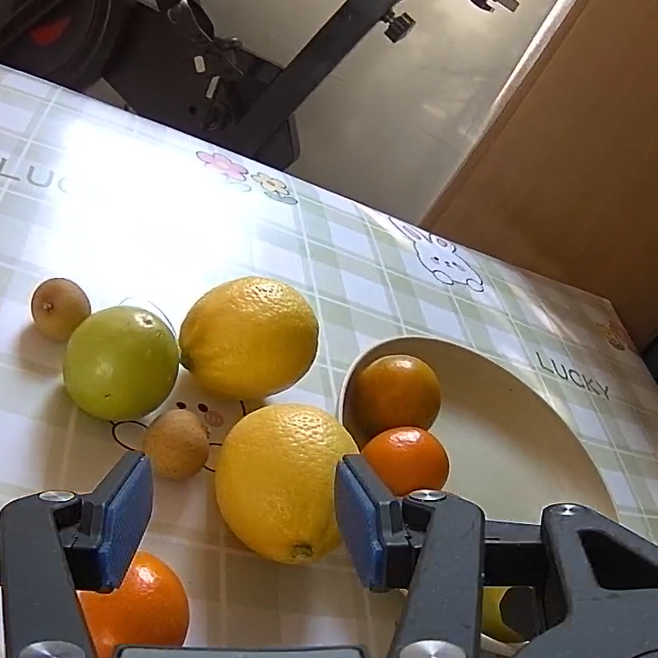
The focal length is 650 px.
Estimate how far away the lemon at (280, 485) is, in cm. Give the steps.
Actual span ≈ 5.5 cm
Edge pixels: (267, 557), (296, 404)
Apparent span = √((296 - 267)² + (557 - 404)²) = 156 px
Distance from the camera = focal length · actual span / apparent span = 650 · 5.5 / 156 = 22.9 cm
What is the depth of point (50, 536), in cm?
8.7
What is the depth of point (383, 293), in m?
0.416
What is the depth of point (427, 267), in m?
0.475
